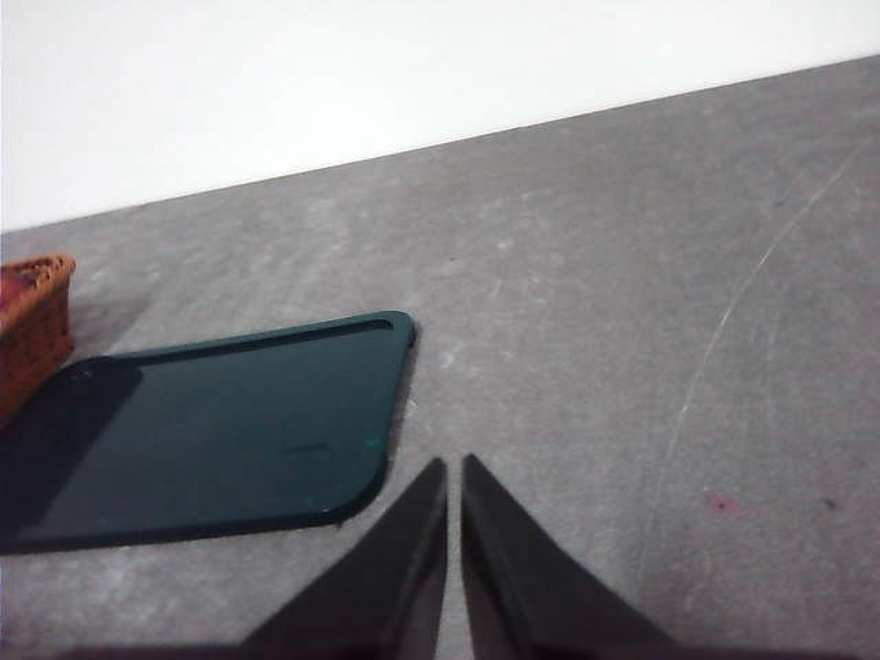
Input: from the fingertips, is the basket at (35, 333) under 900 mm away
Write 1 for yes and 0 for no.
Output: 1
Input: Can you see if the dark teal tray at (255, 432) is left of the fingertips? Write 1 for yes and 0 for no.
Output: 1
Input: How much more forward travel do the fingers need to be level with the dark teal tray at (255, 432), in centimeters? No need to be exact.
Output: About 19 cm
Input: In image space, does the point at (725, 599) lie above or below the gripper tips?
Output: Below
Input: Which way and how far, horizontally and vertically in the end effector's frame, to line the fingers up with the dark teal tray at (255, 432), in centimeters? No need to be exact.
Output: 11 cm to the left; 10 cm down
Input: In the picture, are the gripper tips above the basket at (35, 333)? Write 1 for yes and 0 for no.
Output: 0
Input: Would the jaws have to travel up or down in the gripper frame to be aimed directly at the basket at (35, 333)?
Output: Down
